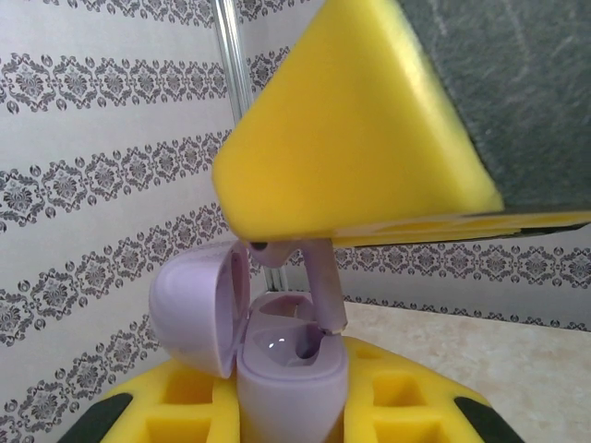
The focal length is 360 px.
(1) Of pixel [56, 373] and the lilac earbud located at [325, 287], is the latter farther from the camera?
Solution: No.
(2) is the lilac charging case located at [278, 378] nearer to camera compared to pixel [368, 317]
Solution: Yes.
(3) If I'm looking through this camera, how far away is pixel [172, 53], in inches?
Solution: 25.3 inches.
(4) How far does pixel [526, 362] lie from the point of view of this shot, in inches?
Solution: 19.6 inches.
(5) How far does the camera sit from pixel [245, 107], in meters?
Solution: 0.770 meters.
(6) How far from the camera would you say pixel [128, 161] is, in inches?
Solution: 22.7 inches.
